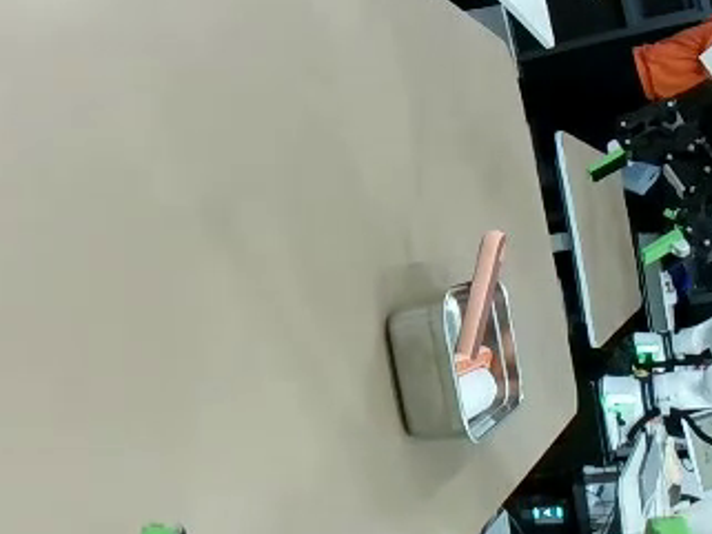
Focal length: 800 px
How far from the camera would you say the surface at (x=506, y=85) is? In inches, please. Write numbers in words.
Answer: Forty-six inches.
The surface at (x=313, y=149) or the surface at (x=103, y=448): which one is nearer the camera?
Answer: The surface at (x=103, y=448).
Find the depth of the surface at (x=311, y=526). In inches, please. Write numbers in words.
Answer: Nineteen inches.
